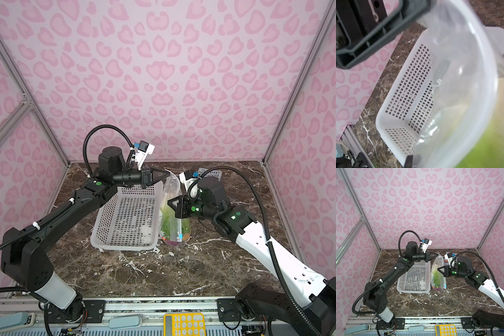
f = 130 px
Prompt: Which object, the spot at pixel (346, 124) or the spot at pixel (398, 31), has more distance to the camera? Tell me briefly.
Response: The spot at pixel (346, 124) is further away.

Prompt: Which would the camera see as farther away: the spot at pixel (367, 133) or the spot at pixel (403, 70)? Tell me briefly.
Response: The spot at pixel (367, 133).

Prompt: Tell me how far into the scene the spot at pixel (353, 123) sits, measured from the camera. Answer in inches. Tell me briefly.
Response: Estimated at 29.0 in.

Prompt: Taking depth into account, what's the distance between the spot at pixel (403, 70) and the spot at pixel (367, 133) in inches? Tell me briefly.
Response: About 13.8 in.

Prompt: In the actual world, the spot at pixel (346, 124) is how far from the spot at pixel (338, 165) in inches? Tell me briefly.
Response: 13.6 in

Prompt: Tell me the distance between the camera and the spot at pixel (396, 104). Answer in inches. Tell me briefly.
Response: The camera is 16.9 in from the spot at pixel (396, 104).

Prompt: Let me know the depth of the spot at pixel (338, 165). Answer in inches. Tell me briefly.
Response: Roughly 15.7 in from the viewpoint.

